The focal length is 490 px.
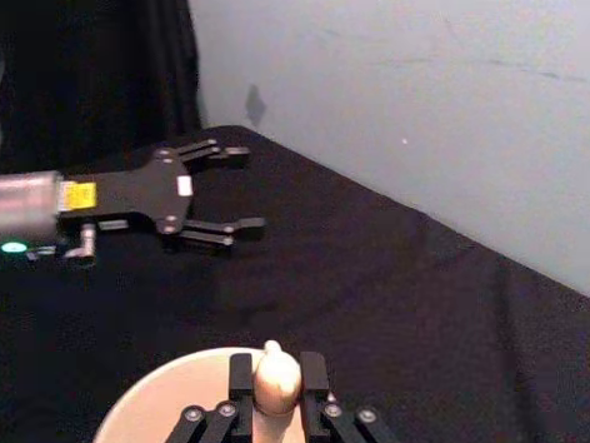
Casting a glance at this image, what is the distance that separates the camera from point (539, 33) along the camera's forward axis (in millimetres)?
401

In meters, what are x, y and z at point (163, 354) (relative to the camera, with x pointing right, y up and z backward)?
(-0.109, -0.110, -0.399)

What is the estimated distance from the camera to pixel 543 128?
425mm

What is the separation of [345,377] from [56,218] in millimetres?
241

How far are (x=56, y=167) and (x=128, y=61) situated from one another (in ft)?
0.827

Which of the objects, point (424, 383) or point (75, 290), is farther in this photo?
point (75, 290)

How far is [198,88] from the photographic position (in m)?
0.993

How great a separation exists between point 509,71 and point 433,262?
183 millimetres

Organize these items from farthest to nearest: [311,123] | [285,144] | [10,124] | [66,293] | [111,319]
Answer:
[10,124], [285,144], [311,123], [66,293], [111,319]

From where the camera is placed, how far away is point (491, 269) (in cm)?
47.3

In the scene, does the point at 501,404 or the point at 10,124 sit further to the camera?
the point at 10,124

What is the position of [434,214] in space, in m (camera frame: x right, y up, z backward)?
(0.154, 0.008, -0.561)

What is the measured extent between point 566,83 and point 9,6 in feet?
2.747

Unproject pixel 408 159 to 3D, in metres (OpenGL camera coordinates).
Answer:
(0.127, 0.070, -0.569)

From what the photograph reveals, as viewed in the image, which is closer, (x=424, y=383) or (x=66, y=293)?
(x=424, y=383)

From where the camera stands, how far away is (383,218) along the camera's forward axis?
56.5 cm

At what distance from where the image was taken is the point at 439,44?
48.1 centimetres

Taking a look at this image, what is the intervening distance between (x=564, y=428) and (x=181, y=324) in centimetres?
29.3

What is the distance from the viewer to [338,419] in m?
0.135

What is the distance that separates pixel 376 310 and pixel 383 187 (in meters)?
0.222

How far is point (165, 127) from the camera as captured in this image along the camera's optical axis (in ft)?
3.249

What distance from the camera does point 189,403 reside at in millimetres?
300

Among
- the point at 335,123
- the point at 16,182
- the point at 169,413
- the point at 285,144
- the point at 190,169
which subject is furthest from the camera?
the point at 285,144
